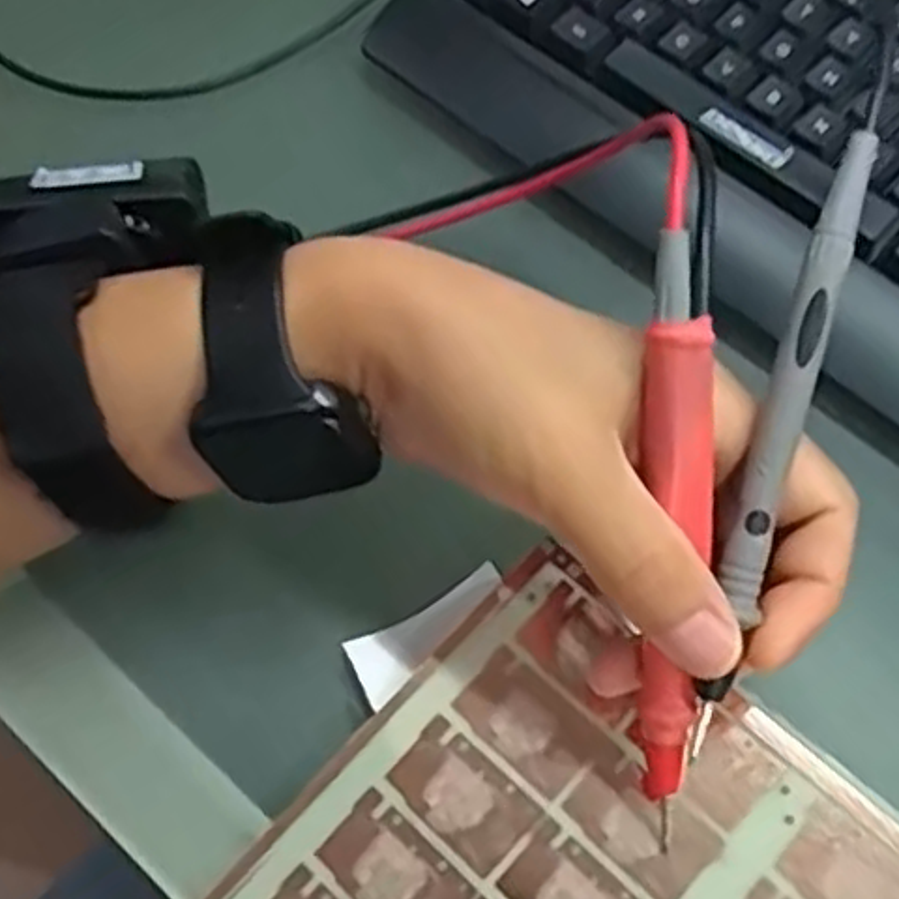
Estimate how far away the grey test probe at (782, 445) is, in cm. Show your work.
Endpoints: (851, 136), (693, 758)
Physical size ≈ 14.4 cm
Apparent size = sqrt((851 - 693)^2 + (758 - 136)^2) = 642 px
Focal length ≈ 1060 px
Distance from the camera = focal length * physical size / apparent size = 1060 * 14.4 / 642 = 23.8 cm
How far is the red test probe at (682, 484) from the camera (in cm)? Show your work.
Endpoints: (677, 117), (668, 846)
Physical size ≈ 16.6 cm
Apparent size = sqrt((677 - 668)^2 + (846 - 117)^2) = 729 px
Distance from the camera = focal length * physical size / apparent size = 1060 * 16.6 / 729 = 24.1 cm
